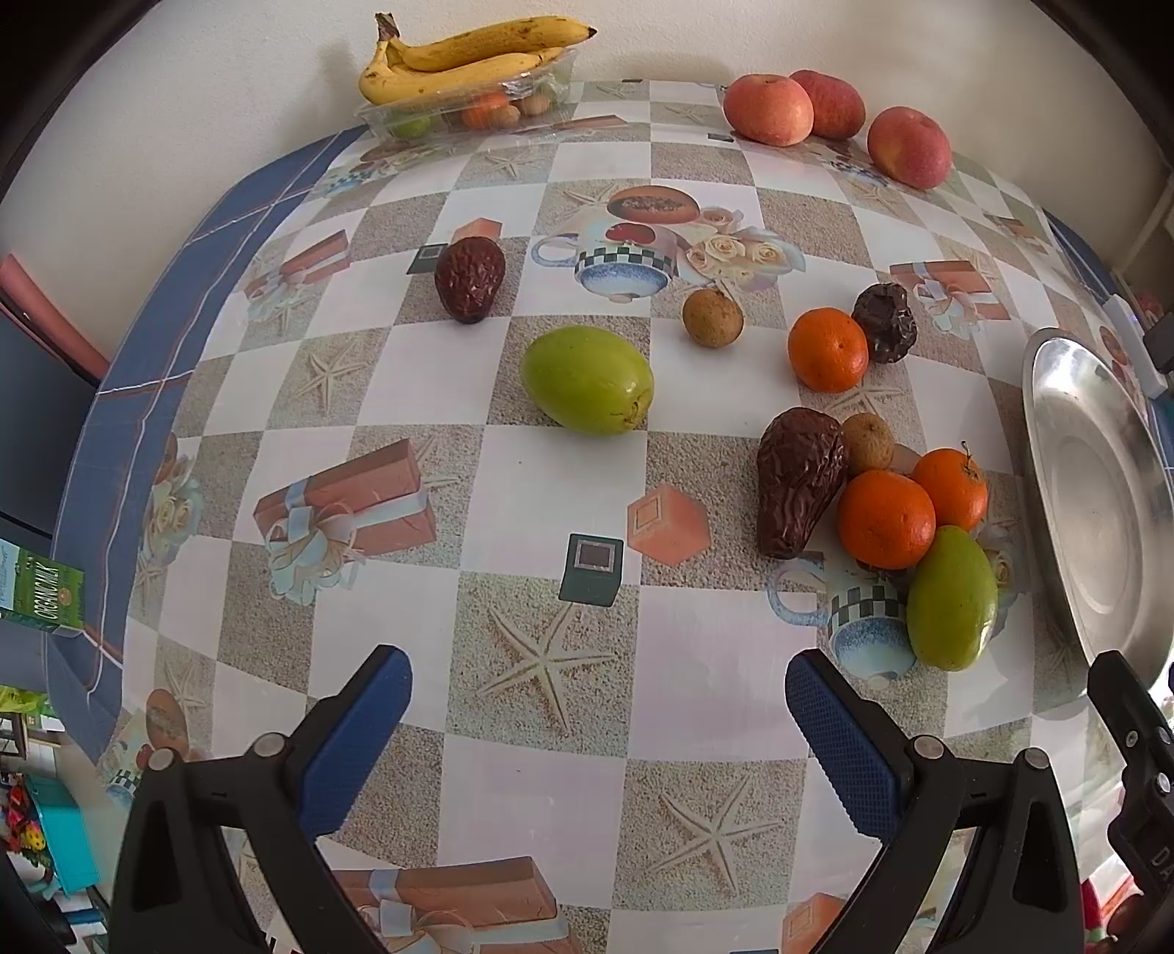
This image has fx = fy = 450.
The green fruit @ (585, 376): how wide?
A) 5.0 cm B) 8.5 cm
A) 5.0 cm

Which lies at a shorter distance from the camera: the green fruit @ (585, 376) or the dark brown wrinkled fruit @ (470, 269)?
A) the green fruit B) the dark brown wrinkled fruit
A) the green fruit

